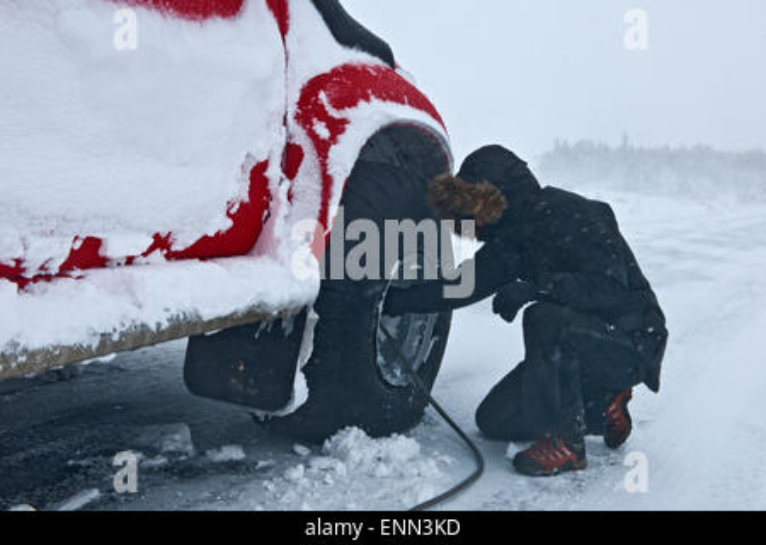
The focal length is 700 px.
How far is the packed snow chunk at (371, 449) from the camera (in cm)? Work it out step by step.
Endpoints: (323, 444), (419, 457)
Physical size ≈ 30.8 cm
Apparent size = sqrt((419 - 323)^2 + (457 - 444)^2) = 97 px
Distance from the camera = focal length * physical size / apparent size = 700 * 30.8 / 97 = 222.3 cm
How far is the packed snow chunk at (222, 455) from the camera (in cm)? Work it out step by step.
Endpoints: (204, 455), (245, 452)
Physical size ≈ 13.0 cm
Apparent size = sqrt((245 - 204)^2 + (455 - 452)^2) = 41 px
Distance from the camera = focal length * physical size / apparent size = 700 * 13.0 / 41 = 222.0 cm
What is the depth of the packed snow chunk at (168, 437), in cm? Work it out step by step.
Endpoints: (133, 440), (192, 440)
Physical size ≈ 19.7 cm
Apparent size = 192 - 133 = 59 px
Distance from the camera = focal length * physical size / apparent size = 700 * 19.7 / 59 = 233.7 cm
